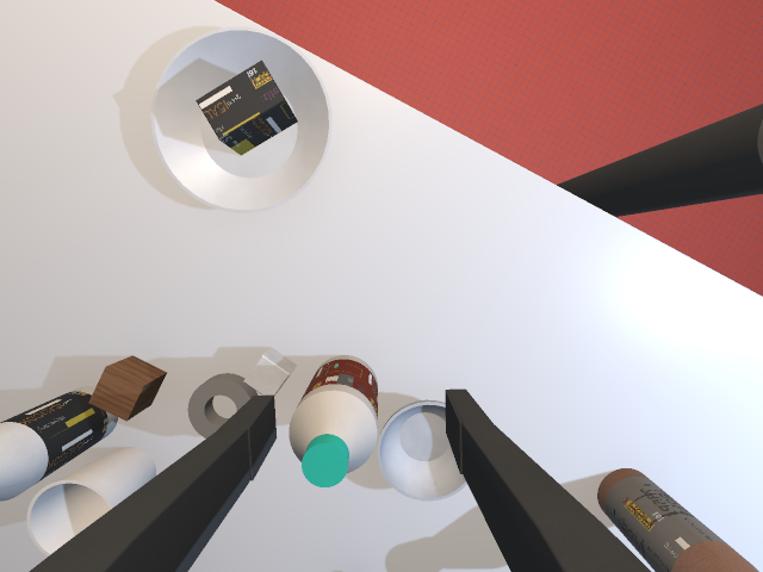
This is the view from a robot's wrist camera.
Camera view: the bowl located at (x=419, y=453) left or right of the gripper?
right
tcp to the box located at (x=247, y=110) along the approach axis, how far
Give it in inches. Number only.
7.6
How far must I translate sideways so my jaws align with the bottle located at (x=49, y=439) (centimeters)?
left: 26.7
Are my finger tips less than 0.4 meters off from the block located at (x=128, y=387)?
yes
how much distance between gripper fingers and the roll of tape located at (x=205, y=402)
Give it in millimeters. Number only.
296
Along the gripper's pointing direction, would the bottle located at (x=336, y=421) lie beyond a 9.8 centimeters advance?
yes
